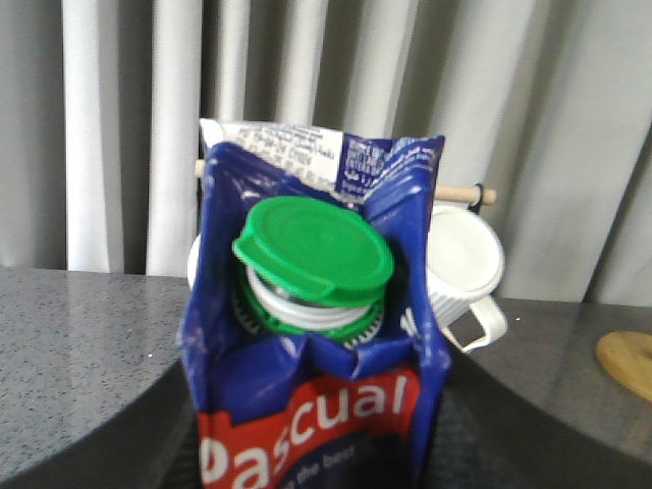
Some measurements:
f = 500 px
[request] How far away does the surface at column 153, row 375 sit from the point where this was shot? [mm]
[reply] 415 mm from the camera.
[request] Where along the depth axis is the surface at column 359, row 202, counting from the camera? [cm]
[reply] 12.5 cm.
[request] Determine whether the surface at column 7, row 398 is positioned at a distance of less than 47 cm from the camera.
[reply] yes
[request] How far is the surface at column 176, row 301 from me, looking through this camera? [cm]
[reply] 52.5 cm, roughly.
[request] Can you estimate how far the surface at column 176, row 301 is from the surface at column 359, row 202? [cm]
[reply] Around 44.0 cm.
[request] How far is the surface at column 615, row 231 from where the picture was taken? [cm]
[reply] 63.5 cm, roughly.
